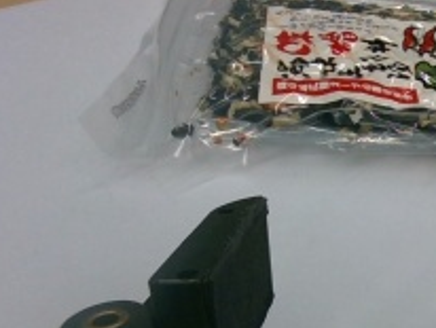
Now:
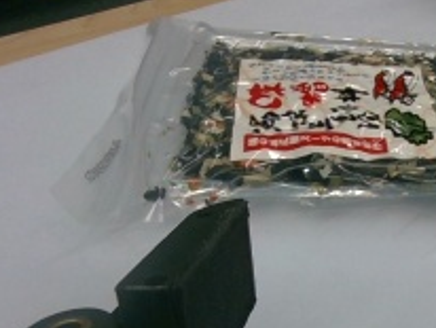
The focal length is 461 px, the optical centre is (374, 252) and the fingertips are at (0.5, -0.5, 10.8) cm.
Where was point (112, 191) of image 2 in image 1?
[139, 128]
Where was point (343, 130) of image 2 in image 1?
[374, 78]
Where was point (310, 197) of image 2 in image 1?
[339, 143]
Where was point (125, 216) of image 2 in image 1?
[153, 153]
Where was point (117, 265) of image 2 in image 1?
[145, 204]
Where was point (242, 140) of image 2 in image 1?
[270, 84]
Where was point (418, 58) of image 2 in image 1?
out of view
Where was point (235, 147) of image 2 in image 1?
[264, 90]
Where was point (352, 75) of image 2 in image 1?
[381, 27]
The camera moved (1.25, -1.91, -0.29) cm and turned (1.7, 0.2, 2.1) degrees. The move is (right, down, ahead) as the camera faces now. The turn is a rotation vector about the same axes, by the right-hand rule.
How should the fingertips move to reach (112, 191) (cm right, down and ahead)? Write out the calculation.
In image 1: (139, 128)
Lens distortion: small
With the camera's turn undone = (139, 128) rotated by (-1.7, -0.2, -2.1) degrees = (135, 151)
Shift in y = 151 - 191 = -40 px
Pixels from centre = 151 - 252 = -101 px
Depth = (focal length · move down - pixels from centre · move ahead) / shift = (461 · (-1.91) - (-101) · (-0.29)) / (-40) = (-880.51 - 29.29) / (-40) = -909.8 / (-40) = 22.7 cm
Right of the camera = (x - centre x) · depth / focal length = (112 - 374) · 22.7 / 461 = -12.9 cm
Down from the camera = (y - centre y) · depth / focal length = (191 - 252) · 22.7 / 461 = -3.0 cm
From the fingertips = (right, down, depth) - fingertips = (-12.9, -3.0, 22.7) - (0.5, -0.5, 10.8) = (-13.4, -2.5, 11.9) cm
Between the fingers? no
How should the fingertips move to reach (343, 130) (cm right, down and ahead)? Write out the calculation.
In image 1: (374, 78)
Lens distortion: small
With the camera's turn undone = (374, 78) rotated by (-1.7, -0.2, -2.1) degrees = (366, 94)
Shift in y = 94 - 130 = -36 px
Pixels from centre = 94 - 252 = -158 px
Depth = (focal length · move down - pixels from centre · move ahead) / shift = (461 · (-1.91) - (-158) · (-0.29)) / (-36) = (-880.51 - 45.82) / (-36) = -926.33 / (-36) = 25.7 cm
Right of the camera = (x - centre x) · depth / focal length = (343 - 374) · 25.7 / 461 = -1.7 cm
Down from the camera = (y - centre y) · depth / focal length = (130 - 252) · 25.7 / 461 = -6.8 cm
From the fingertips = (right, down, depth) - fingertips = (-1.7, -6.8, 25.7) - (0.5, -0.5, 10.8) = (-2.2, -6.3, 14.9) cm
Between the fingers? no
